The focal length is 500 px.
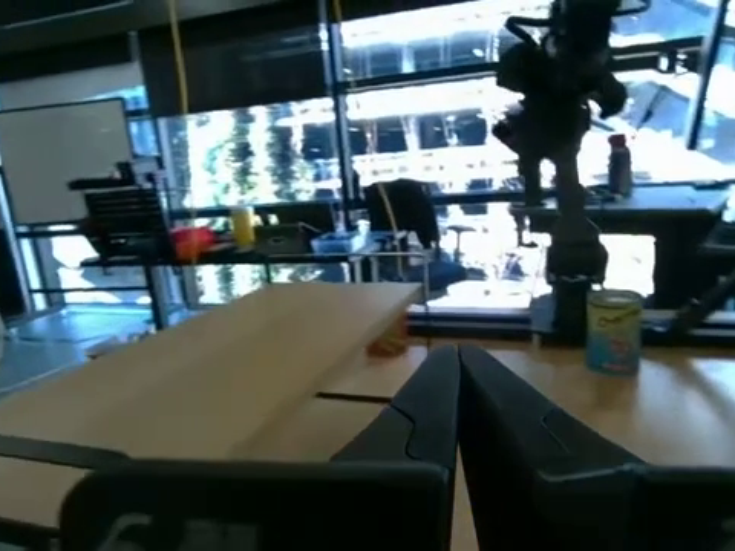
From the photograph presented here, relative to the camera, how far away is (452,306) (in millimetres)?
879

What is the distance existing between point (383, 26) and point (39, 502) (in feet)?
10.564

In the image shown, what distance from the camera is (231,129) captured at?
11.032 feet

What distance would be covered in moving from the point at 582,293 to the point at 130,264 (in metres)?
2.041

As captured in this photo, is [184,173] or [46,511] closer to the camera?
[46,511]

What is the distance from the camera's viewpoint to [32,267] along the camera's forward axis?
12.182 feet

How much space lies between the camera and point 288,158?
330.2 cm

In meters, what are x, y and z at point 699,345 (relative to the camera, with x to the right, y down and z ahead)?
(0.473, 0.099, 0.666)

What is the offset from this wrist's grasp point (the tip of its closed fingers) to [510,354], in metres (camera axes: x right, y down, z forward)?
(0.192, 0.096, 0.605)

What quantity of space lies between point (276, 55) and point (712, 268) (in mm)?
2916

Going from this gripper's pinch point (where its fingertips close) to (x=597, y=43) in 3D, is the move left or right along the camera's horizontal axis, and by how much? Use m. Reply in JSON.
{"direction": "right", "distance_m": 0.233}

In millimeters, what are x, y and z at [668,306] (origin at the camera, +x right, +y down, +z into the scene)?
(671, 70, 1049)

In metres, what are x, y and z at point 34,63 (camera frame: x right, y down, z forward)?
(-2.280, -1.459, 3.582)

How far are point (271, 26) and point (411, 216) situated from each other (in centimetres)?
153.2

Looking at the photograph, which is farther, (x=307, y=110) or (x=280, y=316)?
(x=307, y=110)

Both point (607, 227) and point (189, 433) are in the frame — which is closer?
point (189, 433)

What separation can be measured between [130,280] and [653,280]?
3.393 metres

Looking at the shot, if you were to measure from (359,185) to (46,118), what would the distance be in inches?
80.88

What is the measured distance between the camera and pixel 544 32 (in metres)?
0.545

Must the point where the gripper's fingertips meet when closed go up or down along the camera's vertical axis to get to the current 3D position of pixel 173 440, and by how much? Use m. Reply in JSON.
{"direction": "down", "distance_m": 0.064}

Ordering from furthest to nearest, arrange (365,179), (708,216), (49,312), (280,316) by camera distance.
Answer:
1. (49,312)
2. (365,179)
3. (708,216)
4. (280,316)

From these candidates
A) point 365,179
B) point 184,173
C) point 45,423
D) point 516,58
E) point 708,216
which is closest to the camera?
point 45,423

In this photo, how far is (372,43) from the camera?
302.3cm

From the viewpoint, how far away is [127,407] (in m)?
0.304

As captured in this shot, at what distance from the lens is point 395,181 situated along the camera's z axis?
2.791 m

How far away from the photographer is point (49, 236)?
11.962ft

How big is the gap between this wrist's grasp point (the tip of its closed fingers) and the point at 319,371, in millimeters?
236
